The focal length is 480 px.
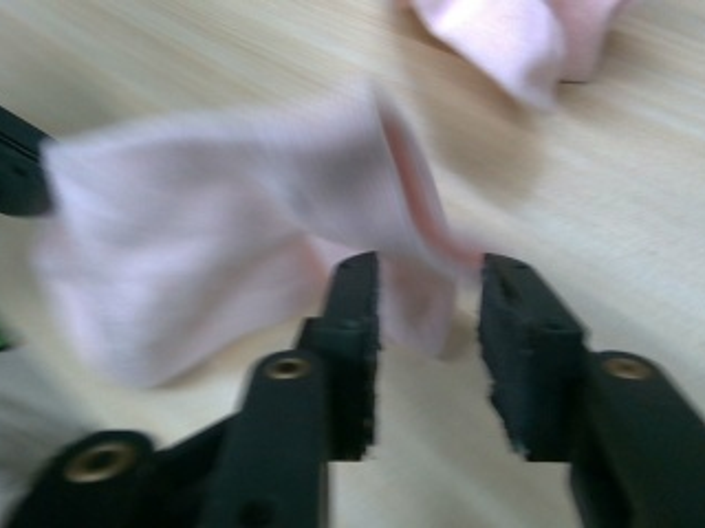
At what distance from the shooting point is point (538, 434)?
0.073 meters

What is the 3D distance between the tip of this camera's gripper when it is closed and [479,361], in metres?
0.043

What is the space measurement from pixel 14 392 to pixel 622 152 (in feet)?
1.053

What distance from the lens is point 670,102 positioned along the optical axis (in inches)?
5.79

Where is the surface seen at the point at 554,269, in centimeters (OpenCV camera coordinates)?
(6.2, 0.2, 14.2)

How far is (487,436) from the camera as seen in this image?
13.4cm

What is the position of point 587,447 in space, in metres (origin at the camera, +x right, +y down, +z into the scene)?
(0.032, 0.025, 0.063)

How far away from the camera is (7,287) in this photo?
0.203 meters

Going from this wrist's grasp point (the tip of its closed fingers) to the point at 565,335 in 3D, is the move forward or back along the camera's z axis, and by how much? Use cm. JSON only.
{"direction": "back", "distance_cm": 4.3}

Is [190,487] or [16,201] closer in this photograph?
[190,487]

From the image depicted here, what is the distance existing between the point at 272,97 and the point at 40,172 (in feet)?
0.281

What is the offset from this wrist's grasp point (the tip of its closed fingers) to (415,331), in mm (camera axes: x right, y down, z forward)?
(1, 14, 31)

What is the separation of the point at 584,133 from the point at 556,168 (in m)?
0.016

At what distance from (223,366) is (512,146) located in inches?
4.82

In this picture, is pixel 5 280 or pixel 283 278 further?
pixel 5 280

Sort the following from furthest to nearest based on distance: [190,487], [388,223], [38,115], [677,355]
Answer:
1. [38,115]
2. [677,355]
3. [388,223]
4. [190,487]

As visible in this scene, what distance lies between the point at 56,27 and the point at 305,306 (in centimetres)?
20.4

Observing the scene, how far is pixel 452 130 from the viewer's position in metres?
0.167

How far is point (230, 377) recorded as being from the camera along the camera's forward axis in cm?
16.2

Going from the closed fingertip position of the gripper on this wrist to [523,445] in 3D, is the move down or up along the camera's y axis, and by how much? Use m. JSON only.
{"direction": "down", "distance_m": 0.023}

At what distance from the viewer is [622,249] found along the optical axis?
138 millimetres

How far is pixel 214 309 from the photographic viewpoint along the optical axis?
0.162 m

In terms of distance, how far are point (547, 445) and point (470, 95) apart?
0.431ft

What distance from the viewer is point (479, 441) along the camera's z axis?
13.4 centimetres

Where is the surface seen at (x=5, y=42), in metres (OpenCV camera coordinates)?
(-0.174, -0.112, 0.254)

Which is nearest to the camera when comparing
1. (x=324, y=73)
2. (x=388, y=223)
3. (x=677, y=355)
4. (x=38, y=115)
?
(x=388, y=223)

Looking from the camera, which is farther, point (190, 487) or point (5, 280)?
point (5, 280)
